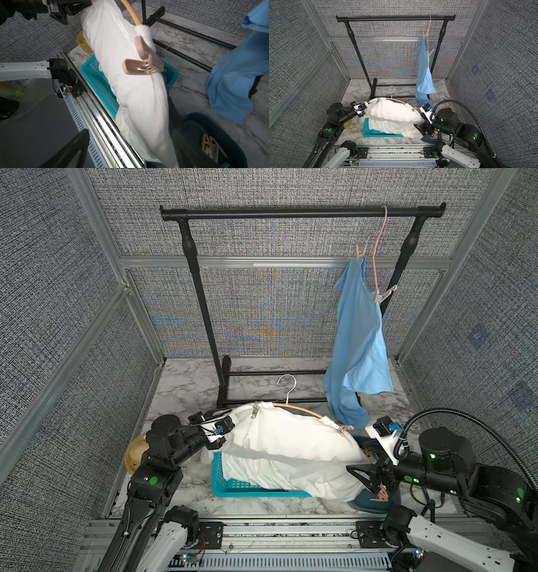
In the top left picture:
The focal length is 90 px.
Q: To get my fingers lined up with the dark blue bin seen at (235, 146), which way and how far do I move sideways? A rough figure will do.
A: Just about 28 centimetres right.
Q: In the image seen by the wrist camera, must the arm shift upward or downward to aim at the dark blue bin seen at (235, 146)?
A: Down, in the camera frame.
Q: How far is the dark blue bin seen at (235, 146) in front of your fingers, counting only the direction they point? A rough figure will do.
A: Roughly 9 centimetres.
